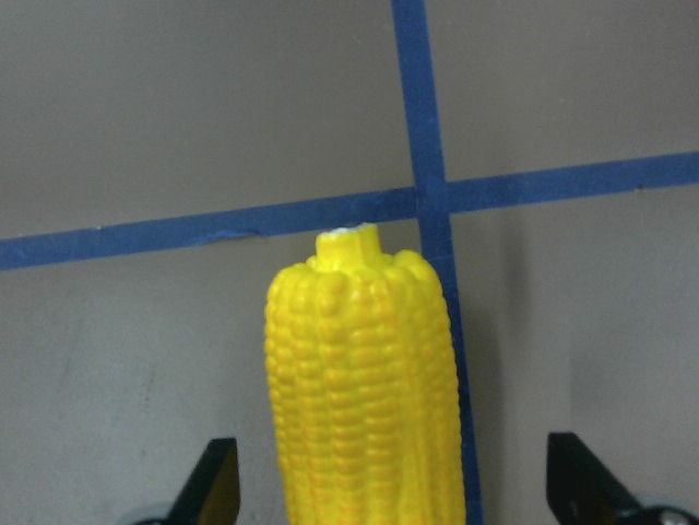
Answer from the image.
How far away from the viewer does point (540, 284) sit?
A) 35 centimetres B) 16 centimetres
B

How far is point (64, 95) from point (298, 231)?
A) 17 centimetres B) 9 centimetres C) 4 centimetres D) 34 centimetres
B

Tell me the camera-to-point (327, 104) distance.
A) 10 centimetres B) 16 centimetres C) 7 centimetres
B

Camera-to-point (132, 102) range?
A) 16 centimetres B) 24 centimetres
A

